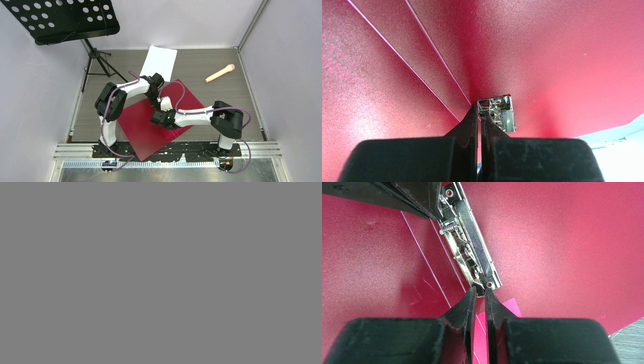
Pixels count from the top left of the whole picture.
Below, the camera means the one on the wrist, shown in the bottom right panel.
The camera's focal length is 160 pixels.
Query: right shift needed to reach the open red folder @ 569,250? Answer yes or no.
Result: Yes.
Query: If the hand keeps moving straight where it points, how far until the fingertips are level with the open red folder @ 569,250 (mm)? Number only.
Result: 44
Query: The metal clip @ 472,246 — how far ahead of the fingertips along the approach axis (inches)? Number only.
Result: 1.0
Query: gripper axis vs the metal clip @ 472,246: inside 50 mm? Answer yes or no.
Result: Yes.
